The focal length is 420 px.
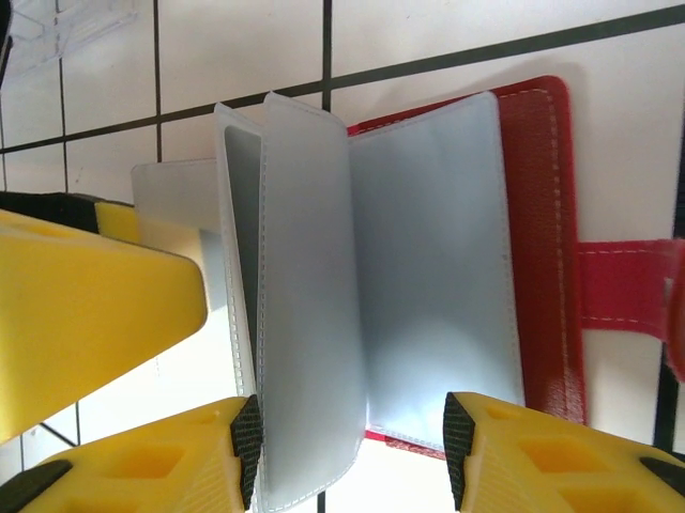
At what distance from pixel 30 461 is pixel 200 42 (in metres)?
0.34

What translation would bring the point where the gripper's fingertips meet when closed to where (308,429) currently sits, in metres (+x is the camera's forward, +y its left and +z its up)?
(0.009, 0.010, -0.006)

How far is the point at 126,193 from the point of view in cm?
22.1

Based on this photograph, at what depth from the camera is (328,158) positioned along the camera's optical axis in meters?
0.11

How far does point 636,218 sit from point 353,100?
0.09 meters

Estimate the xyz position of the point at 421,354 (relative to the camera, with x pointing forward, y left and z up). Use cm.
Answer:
(12.7, -2.4, -2.8)

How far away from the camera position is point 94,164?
23.7 centimetres

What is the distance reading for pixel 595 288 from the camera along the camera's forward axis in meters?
0.10

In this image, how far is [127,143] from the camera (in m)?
0.22

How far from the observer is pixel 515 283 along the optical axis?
0.11 metres

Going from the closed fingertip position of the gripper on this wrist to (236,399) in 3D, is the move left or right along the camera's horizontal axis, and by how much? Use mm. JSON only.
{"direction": "left", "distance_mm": 24}

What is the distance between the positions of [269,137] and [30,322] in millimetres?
57

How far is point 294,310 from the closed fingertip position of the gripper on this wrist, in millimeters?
27

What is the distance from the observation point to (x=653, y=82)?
0.09 metres

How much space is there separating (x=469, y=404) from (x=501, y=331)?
3.7 centimetres

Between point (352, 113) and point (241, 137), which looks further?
point (352, 113)

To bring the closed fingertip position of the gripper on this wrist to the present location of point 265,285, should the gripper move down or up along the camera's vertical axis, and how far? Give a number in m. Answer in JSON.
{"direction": "up", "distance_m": 0.029}

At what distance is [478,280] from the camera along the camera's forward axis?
0.12 metres

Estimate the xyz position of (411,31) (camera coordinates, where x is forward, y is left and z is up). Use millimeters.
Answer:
(126, -21, 69)

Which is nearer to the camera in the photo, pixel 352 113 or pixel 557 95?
pixel 557 95

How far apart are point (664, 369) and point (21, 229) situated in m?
0.14

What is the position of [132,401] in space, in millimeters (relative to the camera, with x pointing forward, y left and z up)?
(233, 117, -78)

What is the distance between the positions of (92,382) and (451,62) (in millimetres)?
118

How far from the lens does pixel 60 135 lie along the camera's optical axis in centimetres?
25.9

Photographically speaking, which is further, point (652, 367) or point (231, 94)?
point (231, 94)

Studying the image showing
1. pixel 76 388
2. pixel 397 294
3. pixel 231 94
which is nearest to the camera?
pixel 76 388

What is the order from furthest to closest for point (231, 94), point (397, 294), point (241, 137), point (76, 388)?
point (231, 94), point (397, 294), point (241, 137), point (76, 388)
